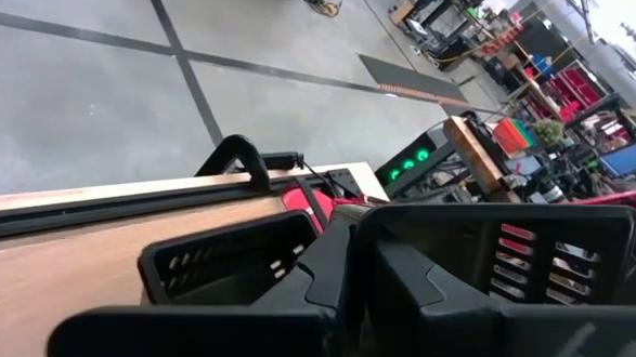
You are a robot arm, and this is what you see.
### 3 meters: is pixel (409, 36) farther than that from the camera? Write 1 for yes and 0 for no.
1

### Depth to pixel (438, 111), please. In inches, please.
149.5 inches

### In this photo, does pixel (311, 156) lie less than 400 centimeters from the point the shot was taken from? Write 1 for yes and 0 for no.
1

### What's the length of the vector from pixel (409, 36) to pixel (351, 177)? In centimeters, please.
481.0 centimeters

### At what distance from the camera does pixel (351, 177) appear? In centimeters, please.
64.7 centimeters

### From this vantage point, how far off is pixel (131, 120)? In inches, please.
57.0 inches

